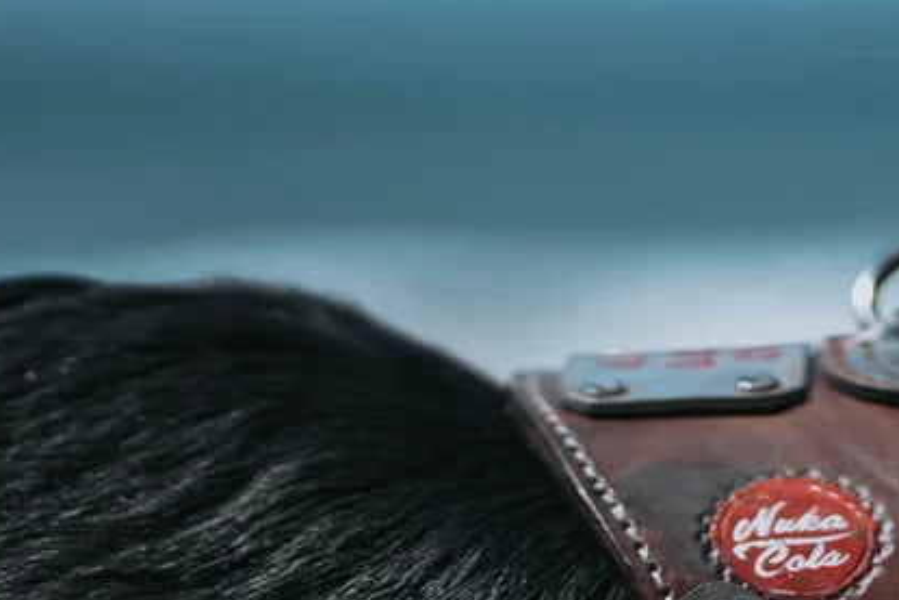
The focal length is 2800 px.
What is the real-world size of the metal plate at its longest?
46 millimeters.
